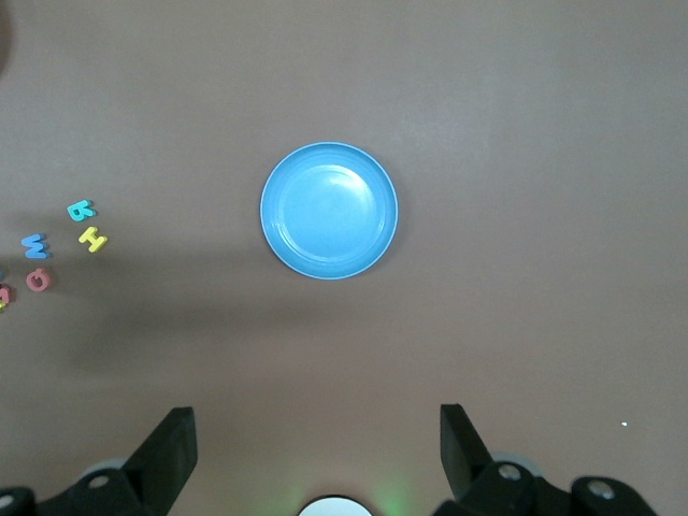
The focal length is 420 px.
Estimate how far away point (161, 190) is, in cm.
62.0
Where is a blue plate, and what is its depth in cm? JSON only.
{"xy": [328, 209], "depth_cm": 61.4}
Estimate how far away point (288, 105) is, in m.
0.592
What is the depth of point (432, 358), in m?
0.656
